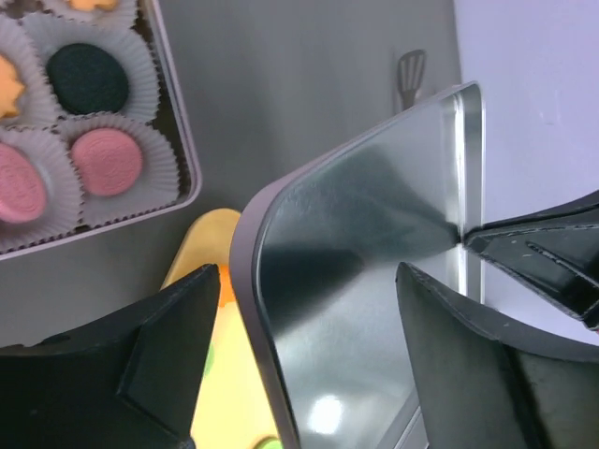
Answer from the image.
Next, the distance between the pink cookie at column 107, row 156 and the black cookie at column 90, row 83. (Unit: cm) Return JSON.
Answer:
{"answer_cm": 4.7}
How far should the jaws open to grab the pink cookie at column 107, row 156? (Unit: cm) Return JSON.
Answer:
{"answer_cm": 4.0}
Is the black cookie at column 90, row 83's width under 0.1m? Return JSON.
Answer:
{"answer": true}
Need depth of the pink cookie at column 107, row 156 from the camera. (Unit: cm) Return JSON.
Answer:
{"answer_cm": 23.1}
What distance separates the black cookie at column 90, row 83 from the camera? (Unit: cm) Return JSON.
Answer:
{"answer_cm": 22.8}
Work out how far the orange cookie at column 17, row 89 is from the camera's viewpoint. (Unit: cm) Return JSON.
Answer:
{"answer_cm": 20.2}
